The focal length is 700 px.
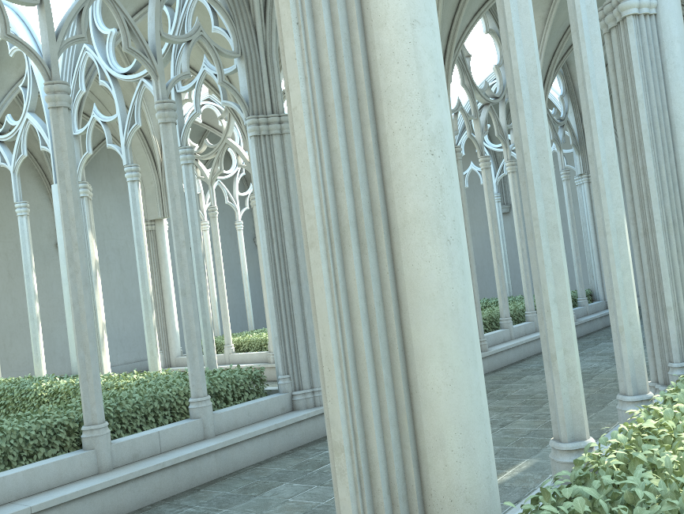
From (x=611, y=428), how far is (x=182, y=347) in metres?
18.1

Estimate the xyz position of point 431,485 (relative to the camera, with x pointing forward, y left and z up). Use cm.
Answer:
(230, -30, -76)

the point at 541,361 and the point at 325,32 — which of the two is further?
the point at 541,361

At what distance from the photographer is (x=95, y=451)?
652cm

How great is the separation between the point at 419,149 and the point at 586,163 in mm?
17922

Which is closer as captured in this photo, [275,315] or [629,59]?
[629,59]

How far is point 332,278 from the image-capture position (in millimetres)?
2298

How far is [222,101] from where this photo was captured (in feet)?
31.2

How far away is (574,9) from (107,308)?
18807mm

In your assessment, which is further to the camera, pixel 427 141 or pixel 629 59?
pixel 629 59

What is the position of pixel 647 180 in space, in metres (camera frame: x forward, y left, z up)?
(6.02, -2.64, 0.66)

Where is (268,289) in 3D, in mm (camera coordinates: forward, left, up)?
(8888, 924, -406)

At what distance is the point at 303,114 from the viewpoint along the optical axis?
91.0 inches

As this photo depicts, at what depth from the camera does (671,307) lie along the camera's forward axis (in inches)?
233

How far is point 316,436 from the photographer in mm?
8501

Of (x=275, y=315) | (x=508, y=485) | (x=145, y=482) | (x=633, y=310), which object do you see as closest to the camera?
(x=633, y=310)

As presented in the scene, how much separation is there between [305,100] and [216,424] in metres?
5.99

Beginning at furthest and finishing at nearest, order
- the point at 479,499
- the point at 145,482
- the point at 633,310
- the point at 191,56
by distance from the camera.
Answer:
the point at 191,56 → the point at 145,482 → the point at 633,310 → the point at 479,499

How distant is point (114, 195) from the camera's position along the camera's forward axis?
72.1 ft

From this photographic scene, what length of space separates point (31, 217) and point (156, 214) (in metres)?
4.70

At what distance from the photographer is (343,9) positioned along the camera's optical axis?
238 centimetres

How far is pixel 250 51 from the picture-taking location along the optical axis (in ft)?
29.4

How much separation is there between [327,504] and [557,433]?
2648 millimetres
